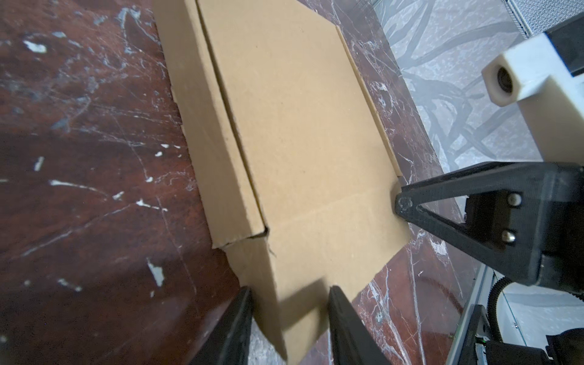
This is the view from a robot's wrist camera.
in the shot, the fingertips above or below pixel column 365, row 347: above
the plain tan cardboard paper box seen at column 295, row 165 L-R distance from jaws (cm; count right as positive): 0.3
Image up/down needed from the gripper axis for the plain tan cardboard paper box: up
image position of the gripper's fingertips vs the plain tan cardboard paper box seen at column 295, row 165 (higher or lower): lower
